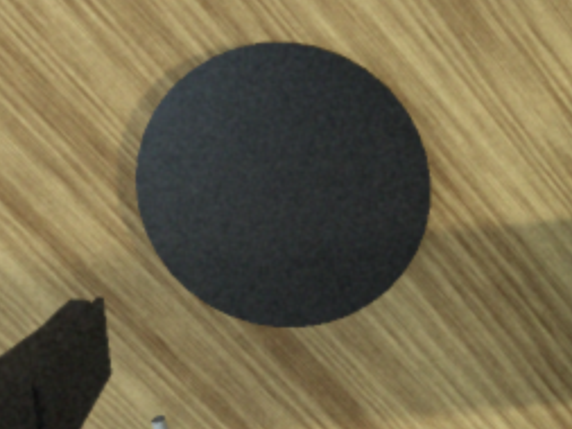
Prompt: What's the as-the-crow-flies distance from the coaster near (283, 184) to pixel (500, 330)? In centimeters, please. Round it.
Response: Straight line: 9 centimeters.

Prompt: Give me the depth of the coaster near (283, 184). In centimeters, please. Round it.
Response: The camera is 25 centimeters from the coaster near (283, 184).

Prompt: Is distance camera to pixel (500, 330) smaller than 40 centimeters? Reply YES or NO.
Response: YES

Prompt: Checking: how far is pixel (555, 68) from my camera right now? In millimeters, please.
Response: Somewhere near 232 millimeters.

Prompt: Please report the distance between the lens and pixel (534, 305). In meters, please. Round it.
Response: It's roughly 0.26 meters from the lens.

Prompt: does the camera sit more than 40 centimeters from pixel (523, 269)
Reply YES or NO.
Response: NO

